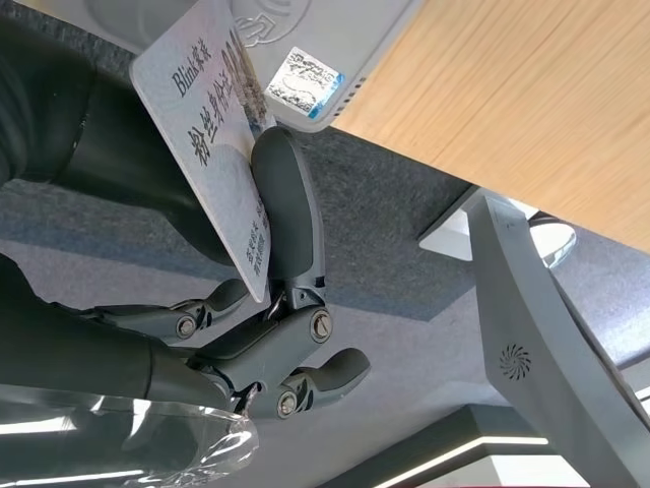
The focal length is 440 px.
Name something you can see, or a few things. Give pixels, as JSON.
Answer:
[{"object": "card reader", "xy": [336, 41]}, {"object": "white ID card", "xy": [209, 111]}]

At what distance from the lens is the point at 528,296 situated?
119.0 centimetres

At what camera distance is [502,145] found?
262 mm

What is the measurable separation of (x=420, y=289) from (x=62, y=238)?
1.285 metres

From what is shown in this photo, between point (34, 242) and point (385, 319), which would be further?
point (385, 319)

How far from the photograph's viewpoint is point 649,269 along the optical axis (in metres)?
2.013

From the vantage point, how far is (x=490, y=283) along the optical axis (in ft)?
4.130

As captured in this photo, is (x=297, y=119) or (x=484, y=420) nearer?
(x=297, y=119)

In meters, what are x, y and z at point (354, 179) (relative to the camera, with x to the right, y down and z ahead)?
(0.082, -0.181, 1.248)

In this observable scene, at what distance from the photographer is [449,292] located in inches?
72.01

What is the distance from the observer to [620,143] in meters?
0.280

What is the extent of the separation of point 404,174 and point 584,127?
1014mm

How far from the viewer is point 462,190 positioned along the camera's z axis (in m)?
1.368

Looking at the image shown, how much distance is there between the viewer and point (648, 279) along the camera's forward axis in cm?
208.3

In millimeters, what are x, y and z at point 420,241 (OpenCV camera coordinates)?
(314, -8, 1482)

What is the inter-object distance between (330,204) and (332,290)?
1.508 ft

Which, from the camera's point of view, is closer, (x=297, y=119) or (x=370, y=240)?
(x=297, y=119)

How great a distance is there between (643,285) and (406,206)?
145.2 centimetres
